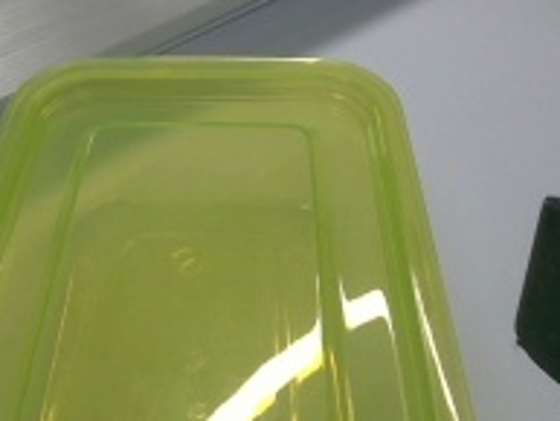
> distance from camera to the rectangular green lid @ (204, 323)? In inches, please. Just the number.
7.2
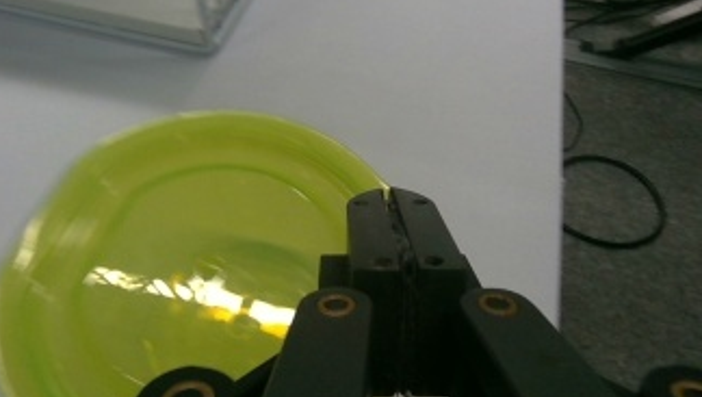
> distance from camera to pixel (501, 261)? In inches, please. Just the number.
7.8
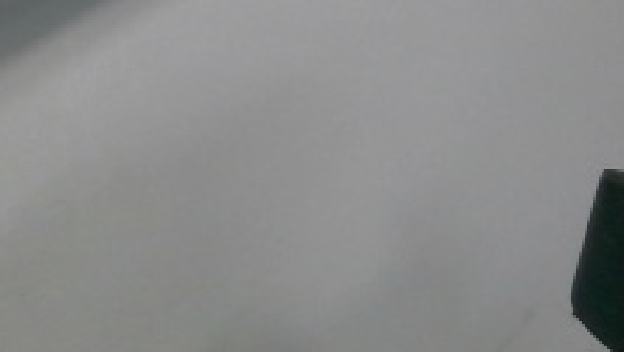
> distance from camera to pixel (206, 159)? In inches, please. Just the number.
6.8
